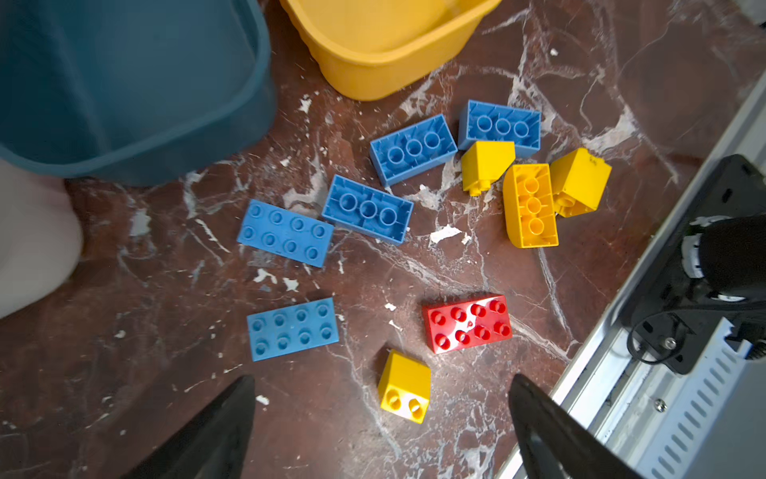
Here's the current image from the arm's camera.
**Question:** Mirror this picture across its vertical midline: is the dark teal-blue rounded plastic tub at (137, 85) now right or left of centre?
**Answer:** right

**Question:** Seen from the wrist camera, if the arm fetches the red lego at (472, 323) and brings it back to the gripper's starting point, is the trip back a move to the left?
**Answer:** yes

